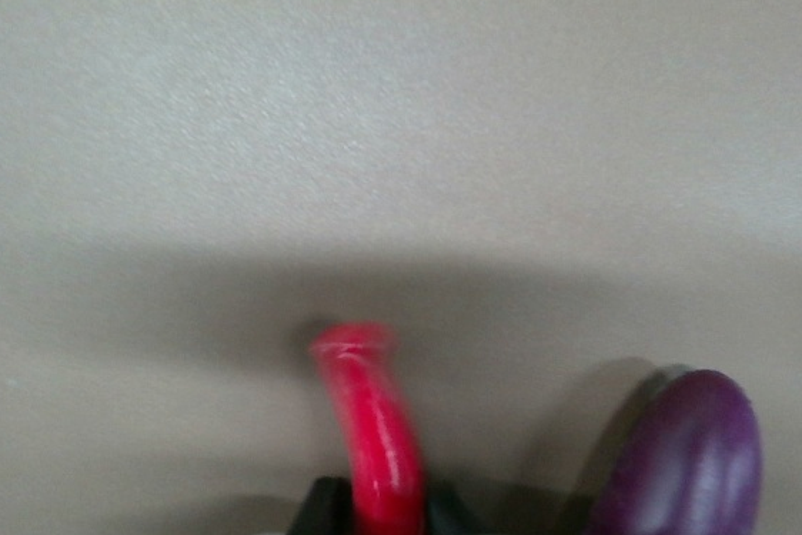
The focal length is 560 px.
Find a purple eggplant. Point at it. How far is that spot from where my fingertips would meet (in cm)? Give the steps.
Where the fingertips would meet: at (386, 511), depth ~ 16.4 cm
Purple eggplant: at (678, 502), depth ~ 13.2 cm
Forward = object depth - fingertip depth = 13.2 - 16.4 = -3.2 cm
Right of the fingertips ~ 7.2 cm
Down from the fingertips ~ -1.4 cm
Straight-line distance = sqrt(forward**2 + right**2 + down**2) = sqrt((-3.2)**2 + 7.2**2 + (-1.4)**2) = 8.0 cm
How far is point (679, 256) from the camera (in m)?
0.16
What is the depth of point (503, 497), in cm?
16.0
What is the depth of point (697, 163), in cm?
15.2
